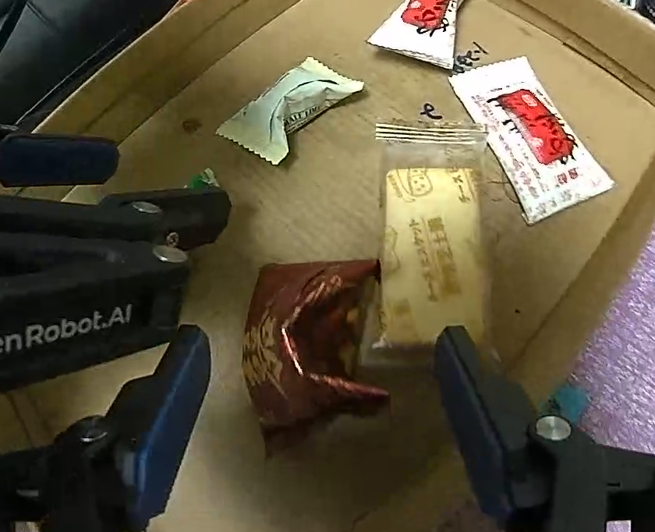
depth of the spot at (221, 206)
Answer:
14.6 cm
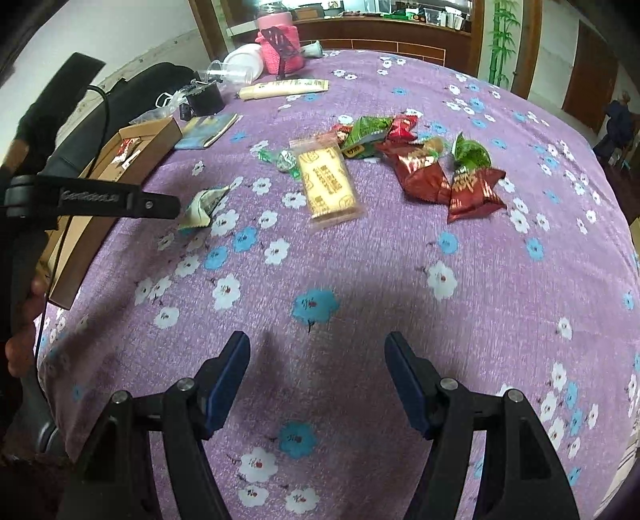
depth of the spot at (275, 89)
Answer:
30.0 cm
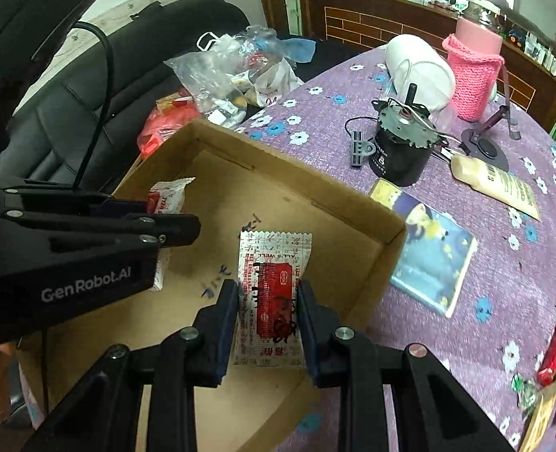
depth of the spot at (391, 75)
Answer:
25.7 cm
